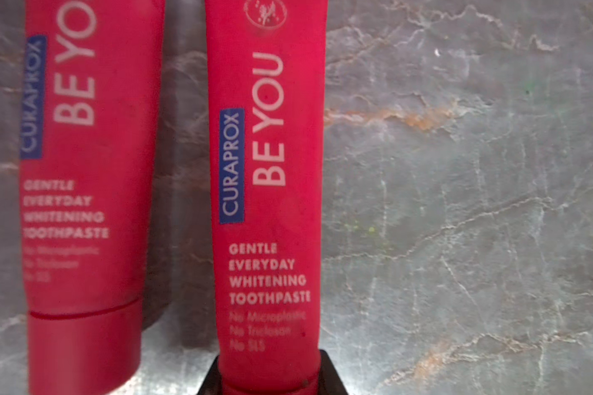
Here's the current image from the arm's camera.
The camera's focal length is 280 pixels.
Does the end effector need a leftward or rightward shift to align with the pink-red toothpaste tube seen at (95, 1)?

left

What's the range from the camera to the pink-red toothpaste tube seen at (95, 1)? Use centimeters. Just the number.

8.0

